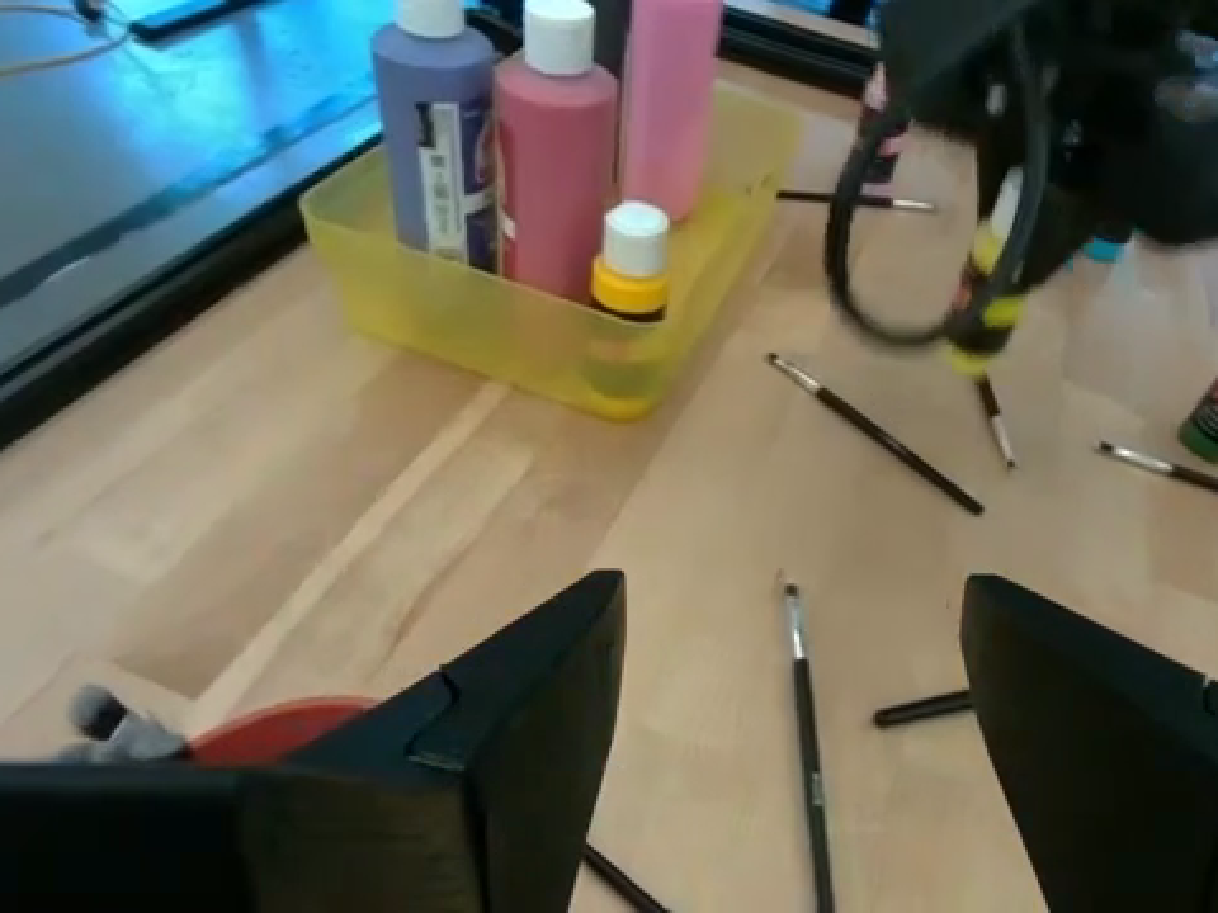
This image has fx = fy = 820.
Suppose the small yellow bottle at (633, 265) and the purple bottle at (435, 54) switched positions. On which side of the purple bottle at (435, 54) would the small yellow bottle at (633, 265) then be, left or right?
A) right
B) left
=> B
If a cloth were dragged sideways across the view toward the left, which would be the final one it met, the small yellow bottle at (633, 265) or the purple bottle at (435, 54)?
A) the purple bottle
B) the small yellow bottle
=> A
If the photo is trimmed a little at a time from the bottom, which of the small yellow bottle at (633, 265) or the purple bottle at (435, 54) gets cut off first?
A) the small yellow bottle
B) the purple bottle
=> A
